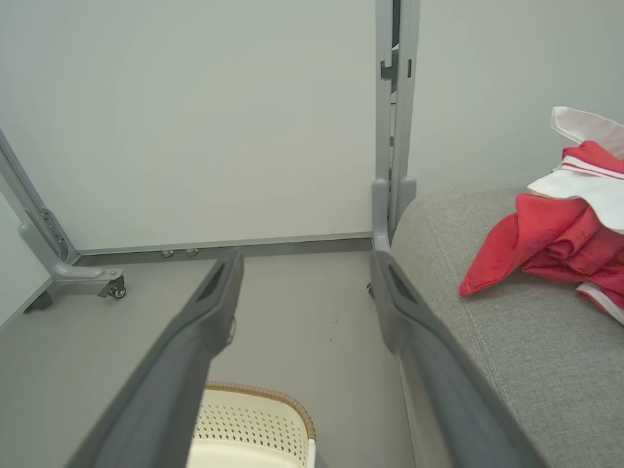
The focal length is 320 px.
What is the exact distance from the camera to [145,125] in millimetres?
788

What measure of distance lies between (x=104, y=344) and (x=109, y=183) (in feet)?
1.467

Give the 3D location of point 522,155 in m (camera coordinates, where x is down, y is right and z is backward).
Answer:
(-0.189, 0.510, -0.787)

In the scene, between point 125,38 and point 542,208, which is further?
point 125,38

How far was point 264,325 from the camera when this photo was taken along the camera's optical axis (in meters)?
0.781

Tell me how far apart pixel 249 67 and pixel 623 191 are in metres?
0.684

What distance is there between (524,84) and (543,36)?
0.091 meters

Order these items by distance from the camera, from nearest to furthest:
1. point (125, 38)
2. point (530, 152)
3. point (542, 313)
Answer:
point (542, 313)
point (125, 38)
point (530, 152)

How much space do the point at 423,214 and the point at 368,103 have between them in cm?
36.0

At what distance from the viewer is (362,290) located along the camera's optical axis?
850mm

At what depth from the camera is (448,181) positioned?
2.720 feet

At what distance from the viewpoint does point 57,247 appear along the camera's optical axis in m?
0.948

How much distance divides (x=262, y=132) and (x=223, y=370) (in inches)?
22.64

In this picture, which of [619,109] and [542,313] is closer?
[542,313]

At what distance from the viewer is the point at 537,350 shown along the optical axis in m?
0.264

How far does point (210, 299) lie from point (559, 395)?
11.10 inches

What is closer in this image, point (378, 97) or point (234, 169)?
point (378, 97)

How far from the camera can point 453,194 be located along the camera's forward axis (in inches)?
19.95

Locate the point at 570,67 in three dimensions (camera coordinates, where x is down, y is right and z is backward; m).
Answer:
(-0.347, 0.540, -0.680)

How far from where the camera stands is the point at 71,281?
88.7 centimetres

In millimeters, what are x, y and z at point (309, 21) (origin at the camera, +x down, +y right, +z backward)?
(-434, -6, -667)

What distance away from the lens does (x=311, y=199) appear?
883mm

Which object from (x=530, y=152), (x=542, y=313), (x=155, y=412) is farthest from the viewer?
(x=530, y=152)
